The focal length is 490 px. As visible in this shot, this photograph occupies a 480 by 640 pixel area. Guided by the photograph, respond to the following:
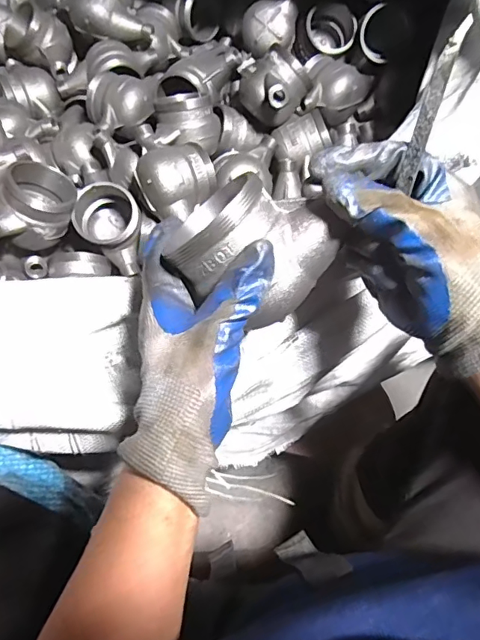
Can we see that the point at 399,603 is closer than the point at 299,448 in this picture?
Yes

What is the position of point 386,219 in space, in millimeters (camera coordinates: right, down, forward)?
(78, -53, 258)

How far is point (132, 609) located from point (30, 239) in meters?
0.433

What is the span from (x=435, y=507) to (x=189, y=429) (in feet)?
0.745

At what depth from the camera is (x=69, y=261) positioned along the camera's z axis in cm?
59.9

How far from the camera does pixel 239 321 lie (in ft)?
0.886

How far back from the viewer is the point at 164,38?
768mm

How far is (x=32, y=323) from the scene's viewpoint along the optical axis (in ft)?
1.309

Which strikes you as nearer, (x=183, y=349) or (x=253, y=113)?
(x=183, y=349)

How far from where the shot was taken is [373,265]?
0.935 feet

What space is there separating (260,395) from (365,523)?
0.899 feet

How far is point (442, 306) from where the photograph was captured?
0.865ft

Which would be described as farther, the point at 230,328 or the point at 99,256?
the point at 99,256

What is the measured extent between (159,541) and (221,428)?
2.71 inches

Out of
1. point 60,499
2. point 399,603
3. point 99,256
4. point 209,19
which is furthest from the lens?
point 209,19

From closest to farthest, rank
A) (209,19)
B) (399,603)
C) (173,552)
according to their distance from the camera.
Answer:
(399,603), (173,552), (209,19)

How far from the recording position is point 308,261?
0.294m

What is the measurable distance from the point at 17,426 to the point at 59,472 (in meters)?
0.121

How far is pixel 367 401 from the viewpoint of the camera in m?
0.653

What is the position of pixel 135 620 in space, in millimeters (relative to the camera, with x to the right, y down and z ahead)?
(-54, 156, 253)

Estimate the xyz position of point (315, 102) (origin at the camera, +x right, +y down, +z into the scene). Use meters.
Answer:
(0.109, -0.313, 0.698)

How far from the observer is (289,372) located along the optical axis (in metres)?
0.420

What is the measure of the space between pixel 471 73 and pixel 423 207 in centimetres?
28.9
